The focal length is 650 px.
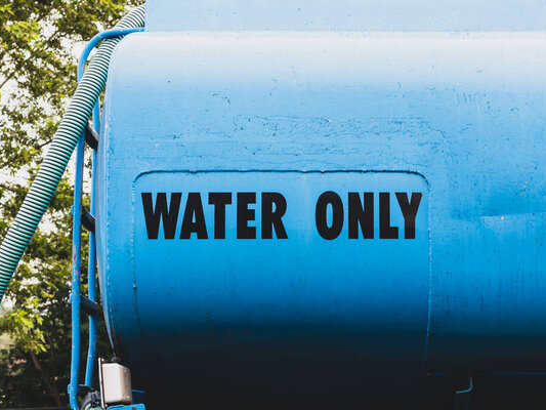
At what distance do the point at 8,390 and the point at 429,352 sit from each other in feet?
72.1

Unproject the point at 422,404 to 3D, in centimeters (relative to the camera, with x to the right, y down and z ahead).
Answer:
(59, 79, 261)

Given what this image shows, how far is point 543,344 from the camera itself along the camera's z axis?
241 cm

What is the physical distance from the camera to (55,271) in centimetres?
1044

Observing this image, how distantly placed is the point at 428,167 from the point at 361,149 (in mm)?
249

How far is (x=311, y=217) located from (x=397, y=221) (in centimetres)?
31

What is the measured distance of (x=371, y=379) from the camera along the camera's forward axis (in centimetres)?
252

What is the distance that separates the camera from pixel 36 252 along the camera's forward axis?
10.2 metres

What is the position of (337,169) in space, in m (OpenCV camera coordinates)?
(0.23, -0.13, 2.33)

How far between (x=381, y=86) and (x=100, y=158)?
110 centimetres

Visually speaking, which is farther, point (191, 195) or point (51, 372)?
point (51, 372)

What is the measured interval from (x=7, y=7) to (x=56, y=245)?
3.79 m

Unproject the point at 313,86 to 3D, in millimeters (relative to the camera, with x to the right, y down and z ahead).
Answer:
(151, -436, 2412)

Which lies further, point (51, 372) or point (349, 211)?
point (51, 372)

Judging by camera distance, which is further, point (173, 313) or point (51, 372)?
point (51, 372)

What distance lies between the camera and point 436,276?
2323mm

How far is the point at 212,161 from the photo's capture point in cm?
232

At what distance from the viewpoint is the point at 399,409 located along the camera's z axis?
8.64 ft

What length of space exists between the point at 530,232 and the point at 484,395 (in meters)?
0.69

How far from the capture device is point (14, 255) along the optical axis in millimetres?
2641

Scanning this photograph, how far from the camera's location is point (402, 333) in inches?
94.7
